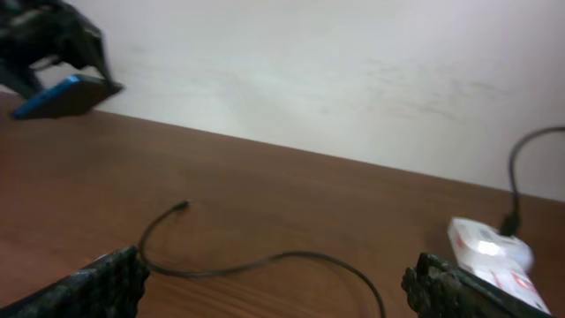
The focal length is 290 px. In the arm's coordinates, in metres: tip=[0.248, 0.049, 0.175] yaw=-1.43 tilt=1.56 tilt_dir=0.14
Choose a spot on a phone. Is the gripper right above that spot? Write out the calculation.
Phone: at (69, 100)
Where the gripper would land: below the picture
Offset right in the picture ≈ -0.234 m
Offset up in the picture ≈ 0.238 m
Picture right, in the arm's axes = (cos(yaw), sin(yaw)) = (cos(-1.43), sin(-1.43)) = (0.140, -0.990)
Picture up, in the arm's axes = (-sin(yaw), cos(yaw)) = (0.990, 0.140)
Move = offset right × picture right + offset up × picture up = -0.234 × (0.140, -0.990) + 0.238 × (0.990, 0.140) = (0.203, 0.265) m
Target = tip + move = (0.248, 0.049) + (0.203, 0.265) = (0.451, 0.314) m
Distance to move = √(0.203² + 0.265²) = 0.334 m
Lined up (within 0.02 m)? 0.334 ≥ 0.02, so no
